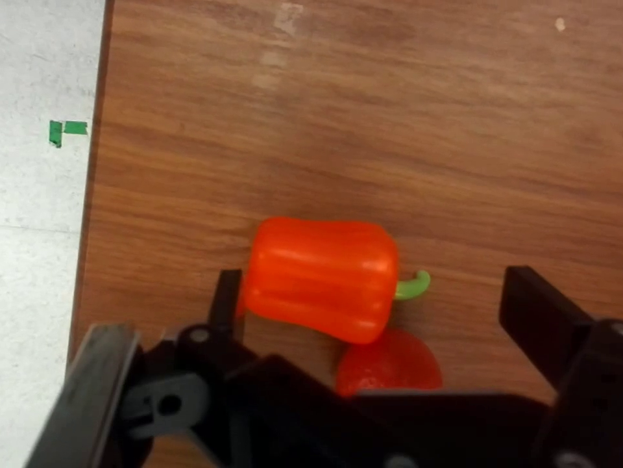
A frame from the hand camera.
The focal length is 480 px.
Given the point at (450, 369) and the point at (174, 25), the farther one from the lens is the point at (450, 369).
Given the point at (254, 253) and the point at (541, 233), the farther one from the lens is the point at (541, 233).
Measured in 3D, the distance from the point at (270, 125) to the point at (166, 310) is 9.3 centimeters.
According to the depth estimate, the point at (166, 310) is 20.9 centimeters from the camera.
